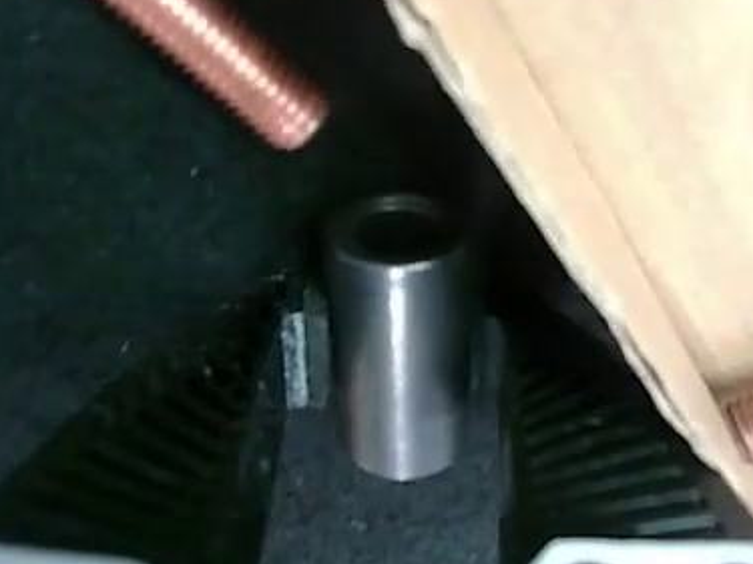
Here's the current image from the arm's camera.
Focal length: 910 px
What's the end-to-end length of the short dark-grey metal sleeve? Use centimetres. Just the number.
3.9
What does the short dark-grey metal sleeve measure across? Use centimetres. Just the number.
1.8
